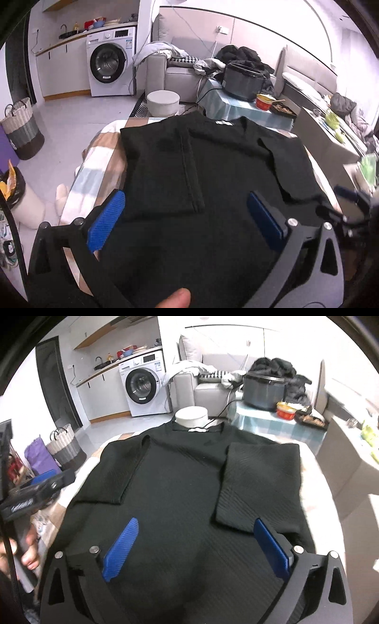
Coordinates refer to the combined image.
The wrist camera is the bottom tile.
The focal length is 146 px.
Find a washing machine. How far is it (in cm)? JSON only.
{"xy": [142, 387], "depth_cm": 171.3}
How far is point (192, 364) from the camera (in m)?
1.261
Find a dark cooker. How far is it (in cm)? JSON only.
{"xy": [263, 389], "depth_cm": 67.7}
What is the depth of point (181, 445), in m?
0.377
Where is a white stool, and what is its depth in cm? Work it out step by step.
Location: (191, 416)
Opposite edges: (174, 416), (208, 416)
Apparent size = 208 - 174 = 34 px
Real size ≈ 32.2 cm
Depth = focal length · real size / apparent size = 146 · 32.2 / 34 = 138.3 cm
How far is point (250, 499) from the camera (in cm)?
25.5
